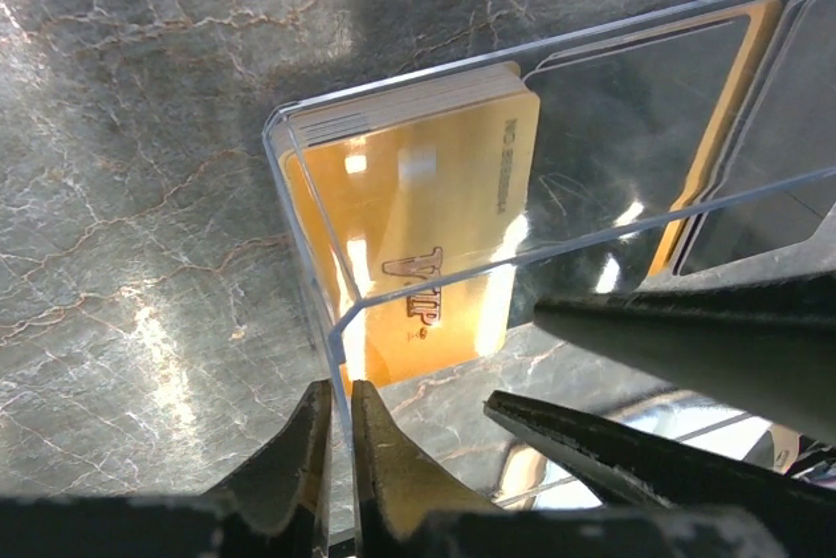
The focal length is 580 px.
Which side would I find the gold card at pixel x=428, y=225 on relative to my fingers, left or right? Right.
